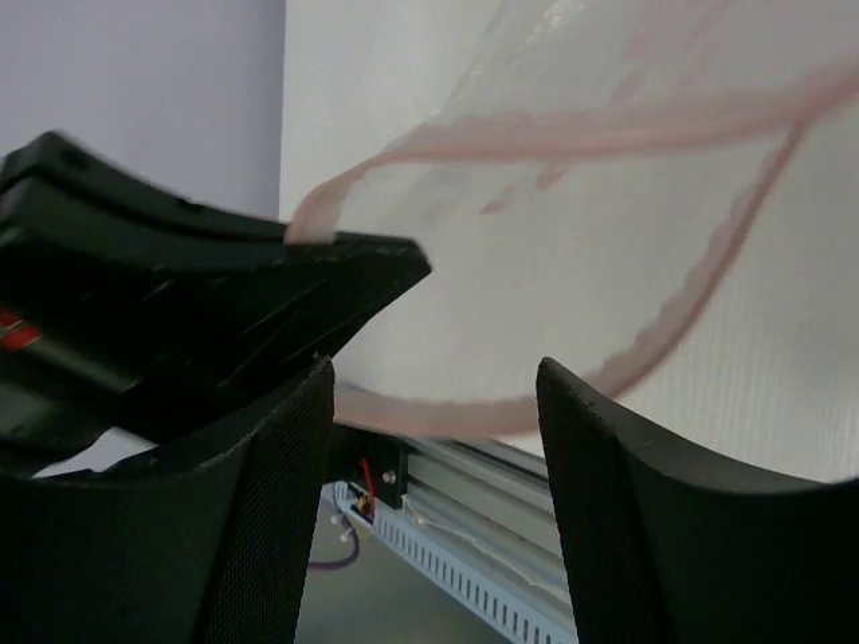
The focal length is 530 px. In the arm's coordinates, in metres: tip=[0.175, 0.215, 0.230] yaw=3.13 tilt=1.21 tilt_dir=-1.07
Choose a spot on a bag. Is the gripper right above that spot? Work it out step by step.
Bag: at (627, 195)
Going straight down, the gripper lands at: (752, 371)
Offset right in the image ≈ -0.067 m
Offset up in the image ≈ 0.112 m
Image right, in the arm's axes = (cos(yaw), sin(yaw)) = (cos(3.13), sin(3.13)) = (-1.000, 0.012)
Image up, in the arm's axes = (-sin(yaw), cos(yaw)) = (-0.012, -1.000)
Move = offset right × image right + offset up × image up = -0.067 × (-1.000, 0.012) + 0.112 × (-0.012, -1.000) = (0.066, -0.113) m
Target = tip + move = (0.175, 0.215) + (0.066, -0.113) = (0.241, 0.102) m
Distance to move = √(0.066² + (-0.113)²) = 0.131 m
Lined up (within 0.02 m)? 0.131 ≥ 0.02, so no
